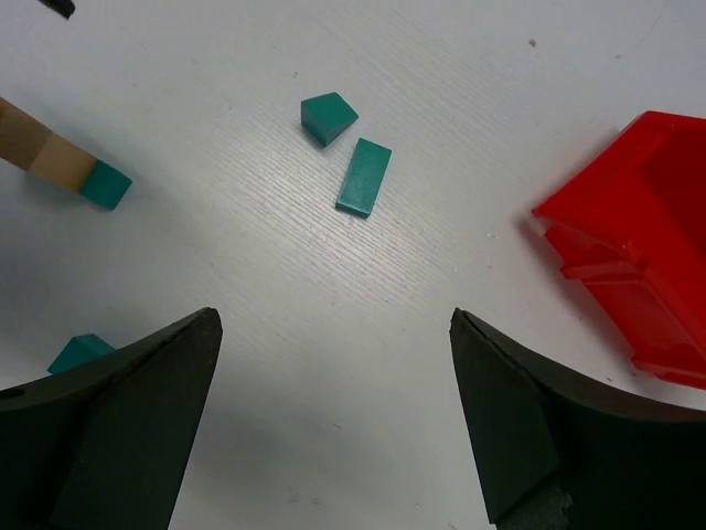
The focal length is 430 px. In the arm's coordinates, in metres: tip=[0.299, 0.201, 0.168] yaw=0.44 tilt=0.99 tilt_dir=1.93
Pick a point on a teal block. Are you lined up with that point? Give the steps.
Teal block: pixel (356, 198)
Going straight down, the gripper lands at: (316, 317)
Offset right in the picture: about 0.026 m
Offset up in the picture: about 0.082 m
Picture right, in the arm's axes = (cos(yaw), sin(yaw)) = (cos(0.44), sin(0.44)) = (0.905, 0.426)
Picture up, in the arm's axes = (-sin(yaw), cos(yaw)) = (-0.426, 0.905)
Move = offset right * picture right + offset up * picture up = 0.026 * (0.905, 0.426) + 0.082 * (-0.426, 0.905) = (-0.011, 0.085) m
New position = tip + move = (0.299, 0.201) + (-0.011, 0.085) = (0.288, 0.286) m
Distance to move = sqrt((-0.011)^2 + 0.085^2) = 0.086 m
Lined up (within 0.02 m)? 0.086 >= 0.02, so no
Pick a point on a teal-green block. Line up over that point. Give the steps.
Teal-green block: pixel (327, 115)
Going straight down, the gripper lands at: (316, 317)
Offset right in the picture: about 0.004 m
Offset up in the picture: about 0.133 m
Picture right, in the arm's axes = (cos(yaw), sin(yaw)) = (cos(0.44), sin(0.44)) = (0.905, 0.426)
Picture up, in the arm's axes = (-sin(yaw), cos(yaw)) = (-0.426, 0.905)
Move = offset right * picture right + offset up * picture up = 0.004 * (0.905, 0.426) + 0.133 * (-0.426, 0.905) = (-0.053, 0.122) m
New position = tip + move = (0.299, 0.201) + (-0.053, 0.122) = (0.246, 0.323) m
Distance to move = sqrt((-0.053)^2 + 0.122^2) = 0.133 m
Lined up before moving (within 0.02 m)? 0.133 >= 0.02, so no
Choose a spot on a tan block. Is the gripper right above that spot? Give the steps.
Tan block: pixel (62, 165)
Going straight down, the gripper lands at: (316, 317)
Offset right in the picture: about -0.144 m
Offset up in the picture: about 0.083 m
Picture right, in the arm's axes = (cos(yaw), sin(yaw)) = (cos(0.44), sin(0.44)) = (0.905, 0.426)
Picture up, in the arm's axes = (-sin(yaw), cos(yaw)) = (-0.426, 0.905)
Move = offset right * picture right + offset up * picture up = -0.144 * (0.905, 0.426) + 0.083 * (-0.426, 0.905) = (-0.166, 0.014) m
New position = tip + move = (0.299, 0.201) + (-0.166, 0.014) = (0.133, 0.215) m
Distance to move = sqrt((-0.166)^2 + 0.014^2) = 0.167 m
Lined up (within 0.02 m)? 0.167 >= 0.02, so no
